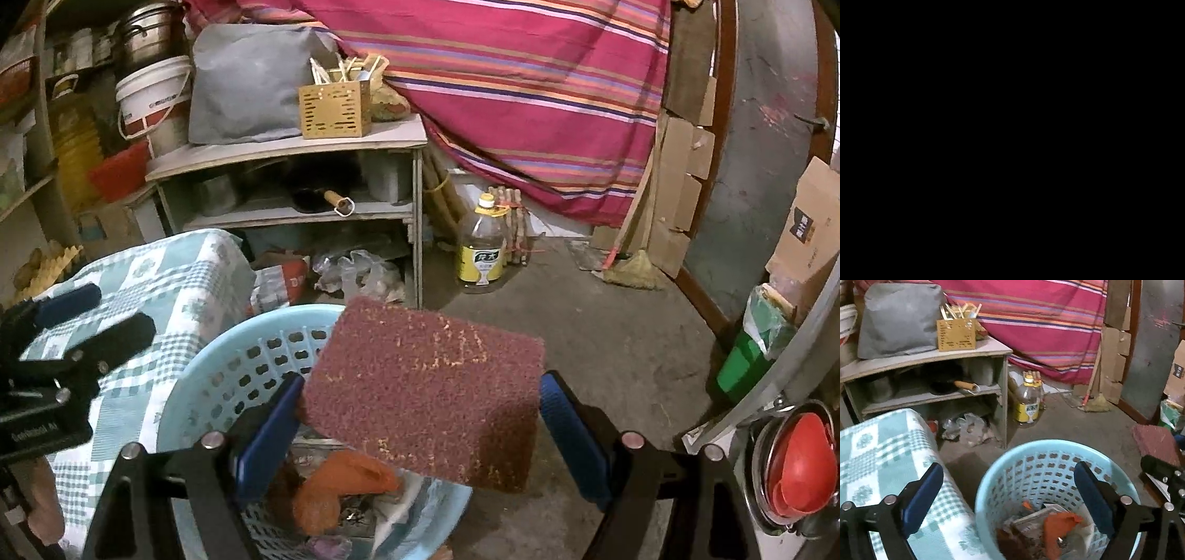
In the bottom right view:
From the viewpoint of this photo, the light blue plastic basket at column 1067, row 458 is 31.0 cm away.
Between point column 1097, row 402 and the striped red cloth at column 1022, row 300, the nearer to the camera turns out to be the striped red cloth at column 1022, row 300.
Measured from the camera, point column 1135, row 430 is 15.8 cm away.
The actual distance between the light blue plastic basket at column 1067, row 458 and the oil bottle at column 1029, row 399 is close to 76.9 cm.
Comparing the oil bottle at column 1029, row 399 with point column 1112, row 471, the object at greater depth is the oil bottle at column 1029, row 399.
